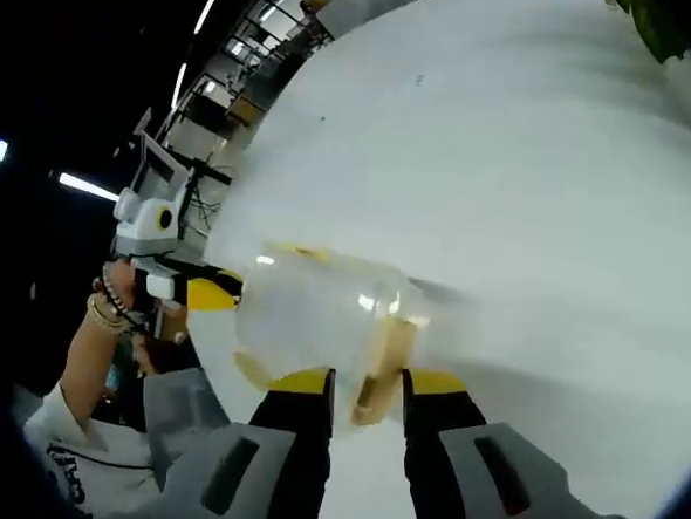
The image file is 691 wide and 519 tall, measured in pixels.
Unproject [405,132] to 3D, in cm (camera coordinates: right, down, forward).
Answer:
(6.9, -15.0, 26.0)

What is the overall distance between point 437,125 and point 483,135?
0.06 meters

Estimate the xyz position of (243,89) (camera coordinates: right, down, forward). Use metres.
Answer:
(-2.329, -3.704, 4.172)

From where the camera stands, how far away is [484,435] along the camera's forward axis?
0.06m

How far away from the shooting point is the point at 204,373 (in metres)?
0.48

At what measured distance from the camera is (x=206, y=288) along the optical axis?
0.640 ft

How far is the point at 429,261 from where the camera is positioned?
0.20 meters

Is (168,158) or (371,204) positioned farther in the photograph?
(168,158)

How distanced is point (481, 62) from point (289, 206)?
0.36 m

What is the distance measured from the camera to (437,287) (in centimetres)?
18.3

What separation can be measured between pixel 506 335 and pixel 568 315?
0.05 meters

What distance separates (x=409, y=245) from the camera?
21.3 cm

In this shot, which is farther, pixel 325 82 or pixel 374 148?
pixel 325 82

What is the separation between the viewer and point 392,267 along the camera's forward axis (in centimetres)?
21.8

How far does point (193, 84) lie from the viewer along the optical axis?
415.1 cm

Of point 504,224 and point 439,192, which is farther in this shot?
point 439,192

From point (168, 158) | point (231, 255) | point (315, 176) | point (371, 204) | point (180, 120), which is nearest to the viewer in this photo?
point (371, 204)

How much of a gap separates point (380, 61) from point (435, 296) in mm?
470

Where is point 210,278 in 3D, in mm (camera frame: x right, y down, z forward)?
(-155, 21, 254)

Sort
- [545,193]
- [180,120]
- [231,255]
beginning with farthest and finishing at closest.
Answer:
[180,120], [231,255], [545,193]

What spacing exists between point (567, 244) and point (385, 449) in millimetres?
214

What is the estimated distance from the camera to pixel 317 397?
0.258ft

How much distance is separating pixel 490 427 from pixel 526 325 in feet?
0.33
